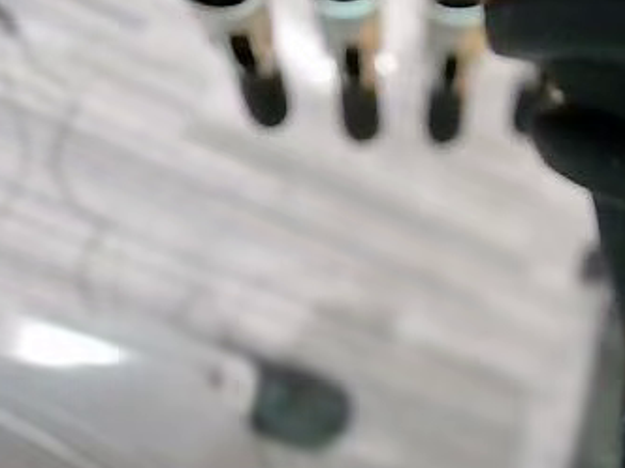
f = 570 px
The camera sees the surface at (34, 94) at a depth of 20.9 inches.
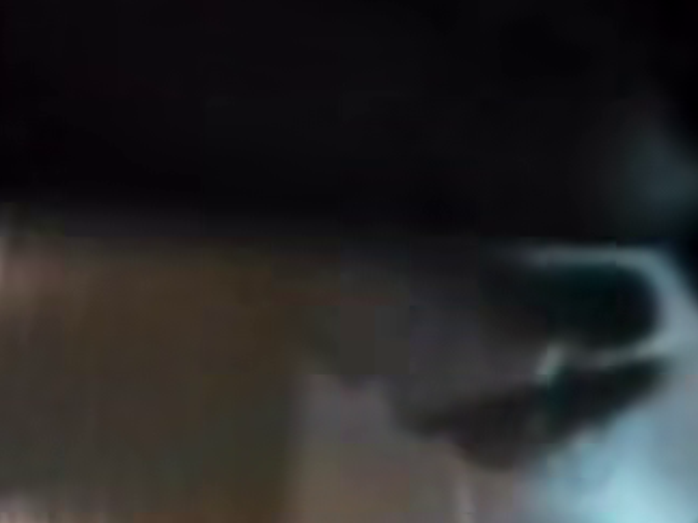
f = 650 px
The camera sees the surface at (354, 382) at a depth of 3.4 inches.
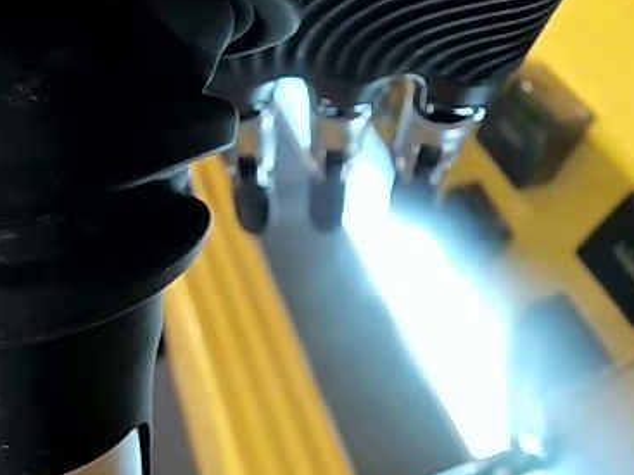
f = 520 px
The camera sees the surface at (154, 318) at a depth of 2.9 inches.
